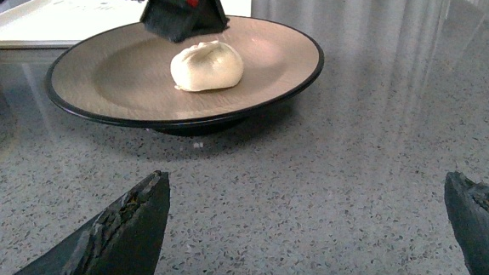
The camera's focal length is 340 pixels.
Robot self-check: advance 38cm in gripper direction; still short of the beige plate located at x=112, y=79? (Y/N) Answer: N
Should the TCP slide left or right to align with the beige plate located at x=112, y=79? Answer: left
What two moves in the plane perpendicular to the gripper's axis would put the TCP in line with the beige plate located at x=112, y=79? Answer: left 14.4cm, down 5.5cm
